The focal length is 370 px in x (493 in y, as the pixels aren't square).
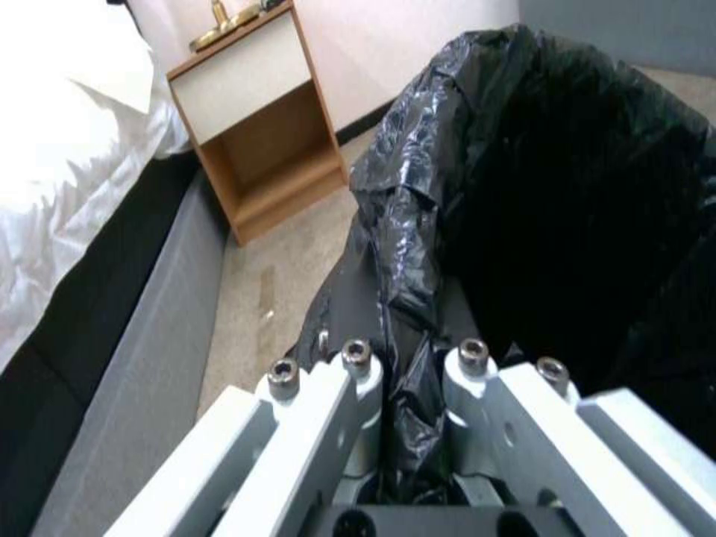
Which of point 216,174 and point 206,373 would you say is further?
point 216,174

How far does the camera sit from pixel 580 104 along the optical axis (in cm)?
15.9

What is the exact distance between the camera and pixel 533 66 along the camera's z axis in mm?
148

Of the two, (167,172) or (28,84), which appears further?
(167,172)

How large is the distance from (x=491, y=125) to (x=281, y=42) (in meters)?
1.001

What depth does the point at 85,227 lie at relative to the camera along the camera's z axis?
22.25 inches

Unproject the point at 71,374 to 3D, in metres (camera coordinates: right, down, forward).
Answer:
(-0.408, 0.116, 0.515)

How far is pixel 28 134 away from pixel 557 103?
0.660 m

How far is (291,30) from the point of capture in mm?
1009

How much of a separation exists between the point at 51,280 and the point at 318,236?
25.33 inches

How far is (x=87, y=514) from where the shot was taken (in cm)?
43.9

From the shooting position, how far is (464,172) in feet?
0.461

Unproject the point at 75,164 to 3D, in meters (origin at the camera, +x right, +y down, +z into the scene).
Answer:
(-0.448, -0.122, 0.574)

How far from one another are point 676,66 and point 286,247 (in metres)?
1.035

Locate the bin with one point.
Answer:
(567,209)

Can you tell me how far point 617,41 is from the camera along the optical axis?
0.970 metres

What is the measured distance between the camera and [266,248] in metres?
1.114

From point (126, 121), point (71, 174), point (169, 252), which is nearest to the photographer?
point (71, 174)
